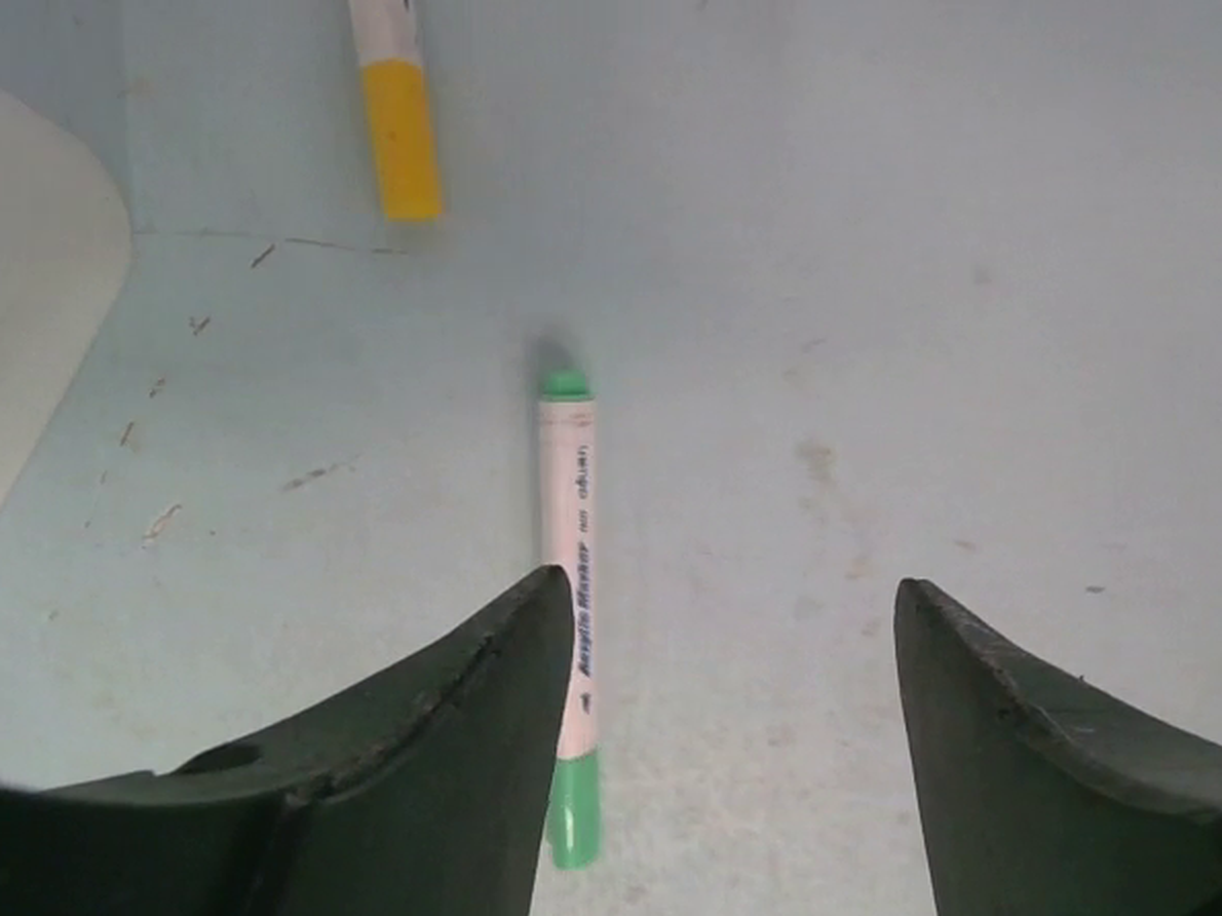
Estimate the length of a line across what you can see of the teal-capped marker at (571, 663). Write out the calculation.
Real size ≈ 12.7 cm
Edges: (567, 372), (575, 867)
Apparent size = √((575 - 567)² + (867 - 372)²) = 495 px
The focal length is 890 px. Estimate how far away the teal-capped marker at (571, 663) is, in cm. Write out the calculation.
Depth = focal length × real size / apparent size = 890 × 12.7 / 495 = 22.8 cm
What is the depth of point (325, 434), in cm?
19.4
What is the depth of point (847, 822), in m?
0.259
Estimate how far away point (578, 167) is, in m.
0.204
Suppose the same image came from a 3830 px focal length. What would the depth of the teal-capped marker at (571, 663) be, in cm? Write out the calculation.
Depth = focal length × real size / apparent size = 3830 × 12.7 / 495 = 98.3 cm
